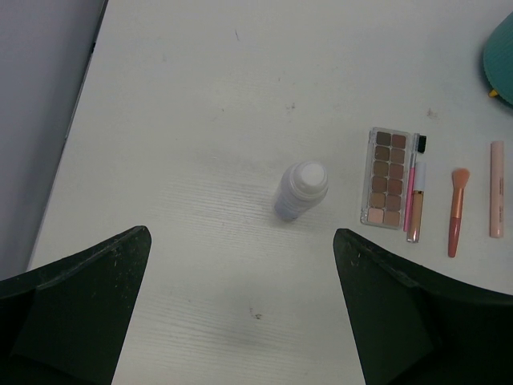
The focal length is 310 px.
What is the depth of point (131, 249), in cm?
13.0
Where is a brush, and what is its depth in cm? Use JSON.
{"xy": [460, 176], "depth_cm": 40.9}
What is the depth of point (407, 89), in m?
0.435
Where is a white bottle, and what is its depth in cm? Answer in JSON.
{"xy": [303, 184], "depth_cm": 25.0}
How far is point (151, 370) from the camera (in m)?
0.361
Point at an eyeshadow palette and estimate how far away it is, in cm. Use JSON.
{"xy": [390, 147], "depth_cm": 41.5}
